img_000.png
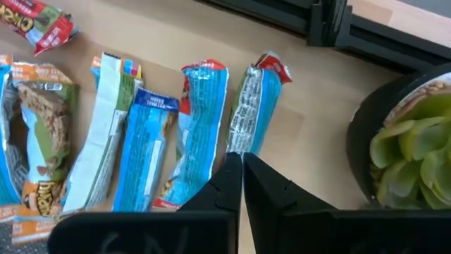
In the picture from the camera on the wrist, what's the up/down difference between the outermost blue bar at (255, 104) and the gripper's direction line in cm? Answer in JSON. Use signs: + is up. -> {"up_cm": 1.4}
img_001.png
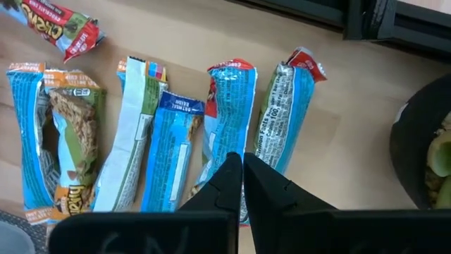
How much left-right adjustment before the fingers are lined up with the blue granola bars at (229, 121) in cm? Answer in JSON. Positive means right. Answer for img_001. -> {"right_cm": -0.7}
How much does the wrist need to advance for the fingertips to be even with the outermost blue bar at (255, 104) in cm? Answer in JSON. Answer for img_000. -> {"value_cm": 5.4}
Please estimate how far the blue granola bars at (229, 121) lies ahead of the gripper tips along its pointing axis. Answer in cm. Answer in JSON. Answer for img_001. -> {"value_cm": 4.6}
